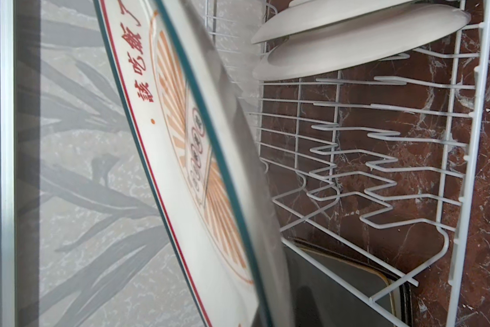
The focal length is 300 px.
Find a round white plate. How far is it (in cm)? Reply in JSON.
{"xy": [351, 43], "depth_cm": 20.5}
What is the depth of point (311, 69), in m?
0.216
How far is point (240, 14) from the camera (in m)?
0.600
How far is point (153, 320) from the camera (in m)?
0.557
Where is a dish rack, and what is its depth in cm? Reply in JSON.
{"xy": [371, 177], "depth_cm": 38.2}
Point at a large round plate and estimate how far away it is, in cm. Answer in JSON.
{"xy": [148, 43], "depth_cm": 13.7}
